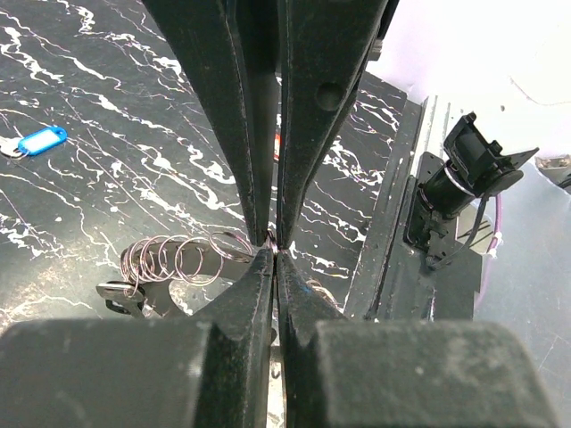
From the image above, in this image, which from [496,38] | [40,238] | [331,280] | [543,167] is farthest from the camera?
[543,167]

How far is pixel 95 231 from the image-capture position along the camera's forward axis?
0.332 m

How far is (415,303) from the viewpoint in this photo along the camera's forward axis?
0.404 metres

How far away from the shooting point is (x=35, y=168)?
13.68 inches

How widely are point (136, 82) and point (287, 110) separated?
16.98 inches

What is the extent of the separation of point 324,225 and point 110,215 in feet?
0.775

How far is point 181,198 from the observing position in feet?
1.253

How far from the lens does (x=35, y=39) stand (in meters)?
0.446

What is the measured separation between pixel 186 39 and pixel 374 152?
18.80 inches

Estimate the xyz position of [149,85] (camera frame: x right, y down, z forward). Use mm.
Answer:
(-173, -176, 463)

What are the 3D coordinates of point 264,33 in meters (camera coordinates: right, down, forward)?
(-0.004, -0.056, 0.106)

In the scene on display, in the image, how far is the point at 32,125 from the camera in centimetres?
37.4

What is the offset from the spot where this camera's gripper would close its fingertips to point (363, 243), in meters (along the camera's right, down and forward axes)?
(0.105, 0.015, 0.279)

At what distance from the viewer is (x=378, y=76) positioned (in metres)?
0.681

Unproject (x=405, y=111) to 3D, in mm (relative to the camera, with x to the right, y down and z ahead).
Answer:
(236, -198, 649)

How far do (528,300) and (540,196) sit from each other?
0.816 ft

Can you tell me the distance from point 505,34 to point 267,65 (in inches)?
25.47

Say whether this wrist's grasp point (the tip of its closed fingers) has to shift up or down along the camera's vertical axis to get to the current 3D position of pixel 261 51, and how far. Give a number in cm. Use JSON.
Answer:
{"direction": "up", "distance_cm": 6.9}

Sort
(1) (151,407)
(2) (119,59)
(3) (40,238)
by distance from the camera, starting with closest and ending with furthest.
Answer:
(1) (151,407)
(3) (40,238)
(2) (119,59)

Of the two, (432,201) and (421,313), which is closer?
(421,313)

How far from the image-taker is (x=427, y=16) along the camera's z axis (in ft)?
1.940

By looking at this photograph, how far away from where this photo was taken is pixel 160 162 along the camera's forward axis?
39.9cm

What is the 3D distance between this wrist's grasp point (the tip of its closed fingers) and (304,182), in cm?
4.1

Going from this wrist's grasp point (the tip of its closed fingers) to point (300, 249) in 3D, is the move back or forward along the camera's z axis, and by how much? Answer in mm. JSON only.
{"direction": "forward", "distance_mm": 245}

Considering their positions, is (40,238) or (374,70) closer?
(40,238)

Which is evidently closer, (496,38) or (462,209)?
(462,209)

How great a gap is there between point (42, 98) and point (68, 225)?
6.96 inches
